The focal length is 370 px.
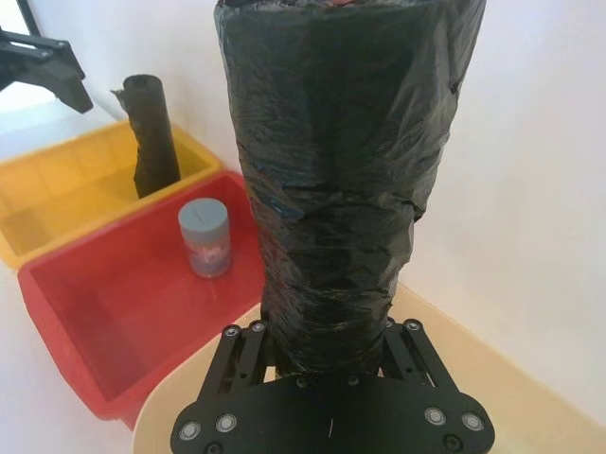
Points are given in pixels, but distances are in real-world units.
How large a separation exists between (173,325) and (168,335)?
0.036 ft

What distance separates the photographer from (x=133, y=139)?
0.519 metres

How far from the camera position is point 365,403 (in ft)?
0.354

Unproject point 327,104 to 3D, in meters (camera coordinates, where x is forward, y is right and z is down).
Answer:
(0.072, 0.004, -0.024)

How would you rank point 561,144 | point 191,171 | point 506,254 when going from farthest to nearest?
point 191,171 → point 506,254 → point 561,144

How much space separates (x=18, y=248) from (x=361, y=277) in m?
0.480

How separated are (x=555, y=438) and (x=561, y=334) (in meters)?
0.095

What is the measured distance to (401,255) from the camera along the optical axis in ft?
0.338

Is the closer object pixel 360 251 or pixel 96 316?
pixel 360 251

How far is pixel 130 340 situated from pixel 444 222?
0.312 metres

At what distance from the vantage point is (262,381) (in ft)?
0.428

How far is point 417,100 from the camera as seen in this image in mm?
75

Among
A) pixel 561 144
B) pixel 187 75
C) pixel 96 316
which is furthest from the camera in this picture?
pixel 187 75

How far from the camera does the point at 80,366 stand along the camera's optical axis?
275mm

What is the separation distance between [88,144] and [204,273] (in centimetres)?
25.0

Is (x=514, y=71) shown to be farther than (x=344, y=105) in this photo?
Yes

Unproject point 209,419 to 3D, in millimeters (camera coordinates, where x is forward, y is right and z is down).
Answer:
(103, -27, 54)

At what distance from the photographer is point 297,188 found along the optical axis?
0.281 feet

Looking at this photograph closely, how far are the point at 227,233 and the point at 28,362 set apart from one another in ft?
0.724

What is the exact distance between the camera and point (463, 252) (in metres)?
0.276

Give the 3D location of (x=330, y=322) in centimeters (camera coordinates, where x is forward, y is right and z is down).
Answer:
(11.1, 0.8, 2.8)

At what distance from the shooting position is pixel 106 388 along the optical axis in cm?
28.1

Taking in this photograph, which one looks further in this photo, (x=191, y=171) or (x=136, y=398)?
(x=191, y=171)
